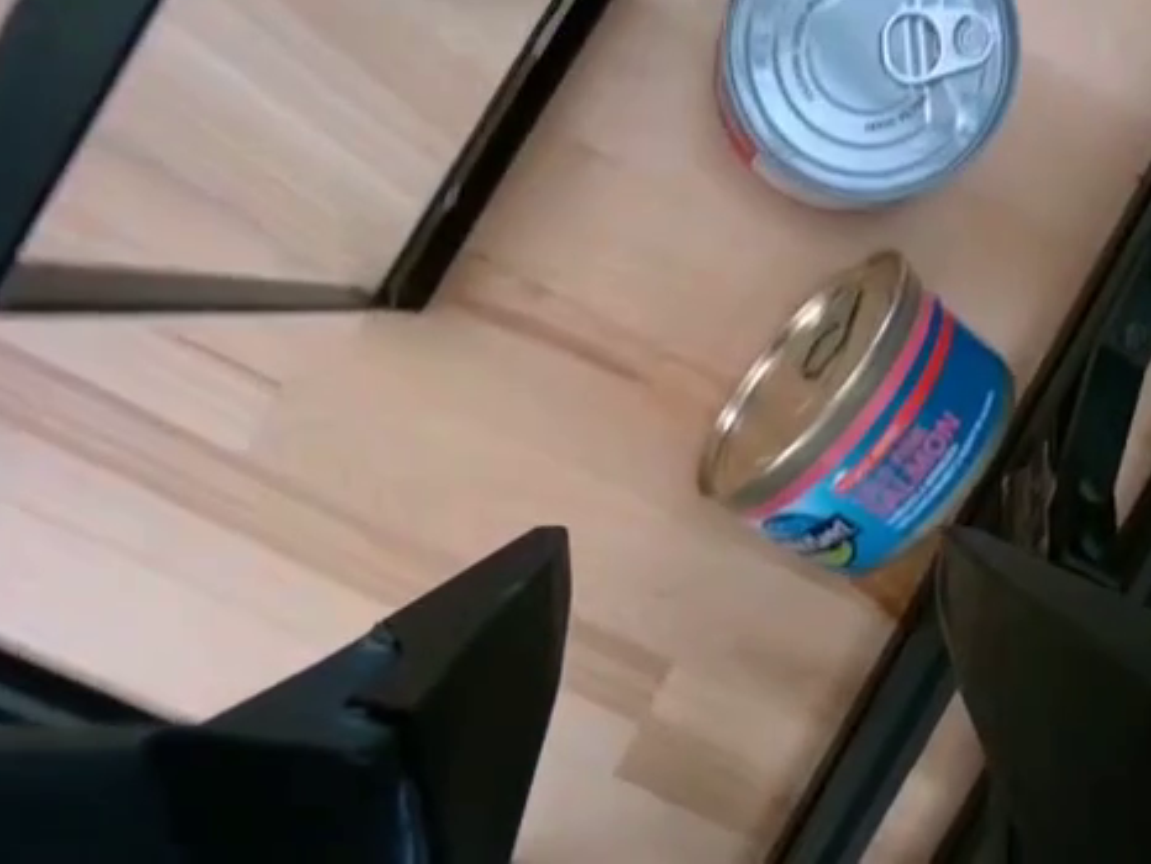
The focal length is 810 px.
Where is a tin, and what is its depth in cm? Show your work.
Location: (865, 58)
Opposite edges: (717, 91), (1013, 91)
Span in pixels = 1013 − 717 = 296 px
True span ≈ 8.9 cm
Distance from the camera = focal length × true span ÷ span in pixels = 810 × 8.9 ÷ 296 = 24.4 cm
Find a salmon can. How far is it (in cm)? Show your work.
Location: (858, 428)
Opposite edges: (772, 539), (950, 314)
Span in pixels = √((950 − 772)² + (539 − 314)²) = 287 px
True span ≈ 7.5 cm
Distance from the camera = focal length × true span ÷ span in pixels = 810 × 7.5 ÷ 287 = 21.2 cm
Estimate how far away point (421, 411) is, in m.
0.270
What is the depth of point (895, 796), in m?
0.286
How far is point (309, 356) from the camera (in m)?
0.265
